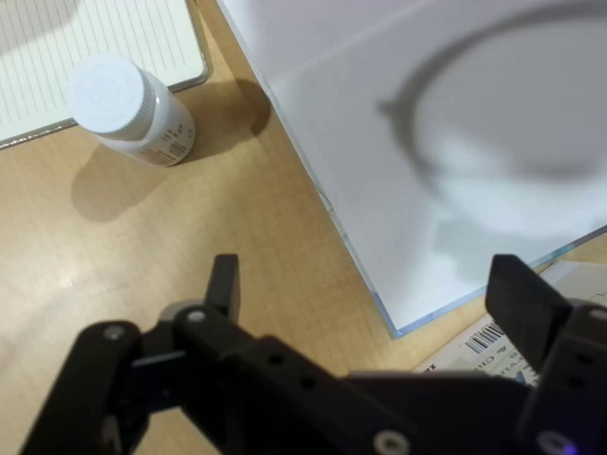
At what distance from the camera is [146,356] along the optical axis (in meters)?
0.107

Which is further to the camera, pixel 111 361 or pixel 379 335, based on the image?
pixel 379 335

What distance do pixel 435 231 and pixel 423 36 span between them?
131 mm

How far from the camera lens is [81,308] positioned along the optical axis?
1.069ft

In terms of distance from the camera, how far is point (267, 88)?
0.325 metres

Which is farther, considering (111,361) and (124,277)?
(124,277)

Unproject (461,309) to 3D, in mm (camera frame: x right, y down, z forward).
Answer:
(105, 55, 317)

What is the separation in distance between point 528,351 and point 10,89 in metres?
0.367

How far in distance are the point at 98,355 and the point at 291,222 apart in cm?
23.0

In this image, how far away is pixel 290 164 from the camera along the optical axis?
1.062 ft

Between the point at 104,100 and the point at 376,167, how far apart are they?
175mm

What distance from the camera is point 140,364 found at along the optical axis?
10.4cm

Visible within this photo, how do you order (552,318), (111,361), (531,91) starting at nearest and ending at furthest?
(111,361), (552,318), (531,91)

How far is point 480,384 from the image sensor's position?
97 millimetres

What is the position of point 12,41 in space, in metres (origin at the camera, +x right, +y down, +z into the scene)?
(-0.216, -0.138, 0.333)

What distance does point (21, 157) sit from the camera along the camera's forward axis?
333mm

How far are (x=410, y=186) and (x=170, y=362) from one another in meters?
0.238

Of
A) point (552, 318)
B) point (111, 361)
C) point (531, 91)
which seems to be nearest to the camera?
point (111, 361)

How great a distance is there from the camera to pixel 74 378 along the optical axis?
0.294 ft

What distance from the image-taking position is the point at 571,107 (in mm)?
310

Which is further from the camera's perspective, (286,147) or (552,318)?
(286,147)

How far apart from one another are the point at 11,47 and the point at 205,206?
7.44 inches

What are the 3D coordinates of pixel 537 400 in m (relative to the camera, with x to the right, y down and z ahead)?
(0.039, 0.029, 0.081)
